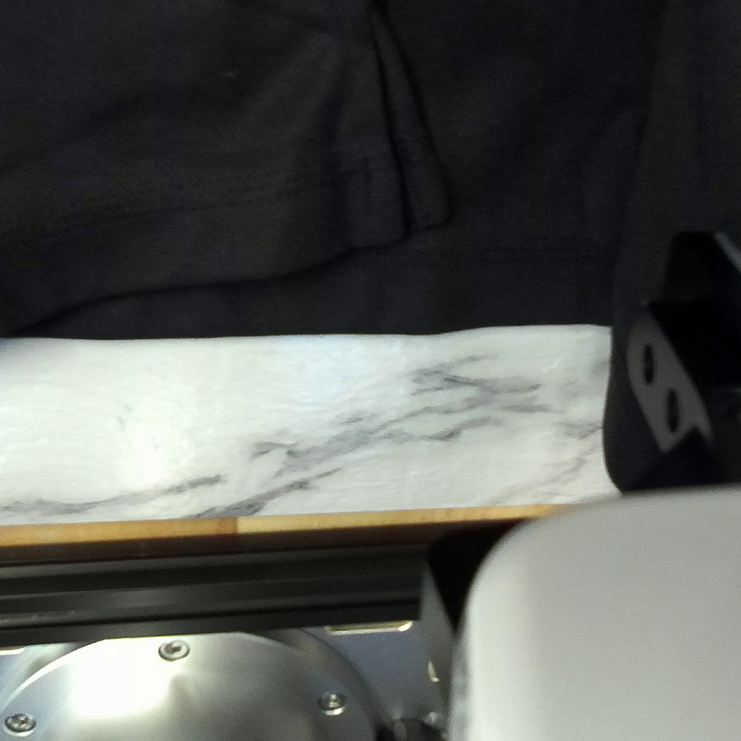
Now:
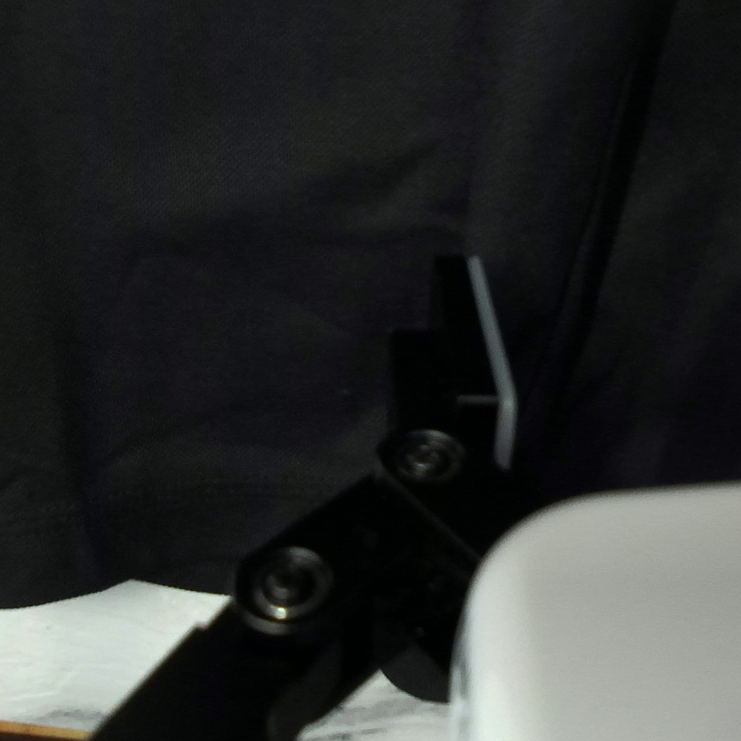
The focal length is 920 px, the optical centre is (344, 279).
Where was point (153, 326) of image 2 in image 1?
[13, 14]
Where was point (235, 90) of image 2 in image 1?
out of view
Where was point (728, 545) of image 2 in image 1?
on the gripper
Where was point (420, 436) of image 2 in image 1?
on the gripper
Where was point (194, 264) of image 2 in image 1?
out of view
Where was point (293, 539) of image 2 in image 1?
on the gripper
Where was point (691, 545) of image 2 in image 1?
on the gripper
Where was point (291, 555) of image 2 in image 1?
on the gripper
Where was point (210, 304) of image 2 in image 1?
out of view
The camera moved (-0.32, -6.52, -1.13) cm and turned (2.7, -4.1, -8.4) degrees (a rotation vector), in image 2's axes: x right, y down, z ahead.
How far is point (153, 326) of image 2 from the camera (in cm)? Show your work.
Match in image 1: (13, 14)
Lens distortion: small
With the camera's turn undone = (13, 14) rotated by (-2.7, 4.1, 8.4) degrees = (127, 26)
Shift in y = 26 - 326 = -300 px
Pixels from centre = 26 - 279 = -253 px
Depth = (focal length * move down - pixels from centre * move ahead) / shift = (920 * (-6.52) - (-253) * (-1.13)) / (-300) = (-5998.4 - 285.89) / (-300) = -6284.29 / (-300) = 20.9 cm
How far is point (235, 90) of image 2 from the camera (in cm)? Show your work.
Match in image 1: out of view, so can't triangulate
Depth ~ 18.7 cm
